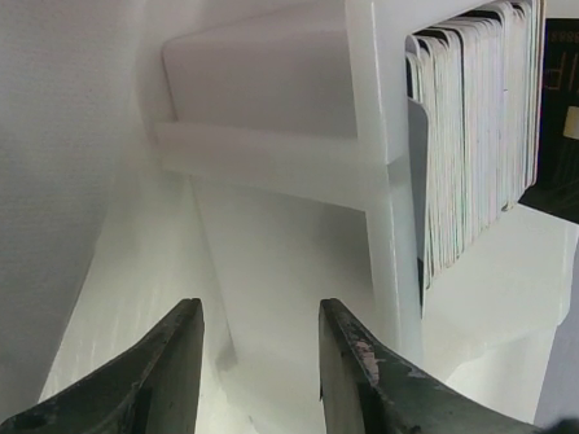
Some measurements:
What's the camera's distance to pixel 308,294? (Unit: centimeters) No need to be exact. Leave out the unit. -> 15
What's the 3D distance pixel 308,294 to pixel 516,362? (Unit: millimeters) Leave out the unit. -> 355
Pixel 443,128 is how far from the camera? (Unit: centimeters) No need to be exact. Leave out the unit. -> 12
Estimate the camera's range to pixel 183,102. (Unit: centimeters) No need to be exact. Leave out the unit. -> 15
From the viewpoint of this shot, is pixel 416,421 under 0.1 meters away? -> yes
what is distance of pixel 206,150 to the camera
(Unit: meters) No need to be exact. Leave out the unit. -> 0.15
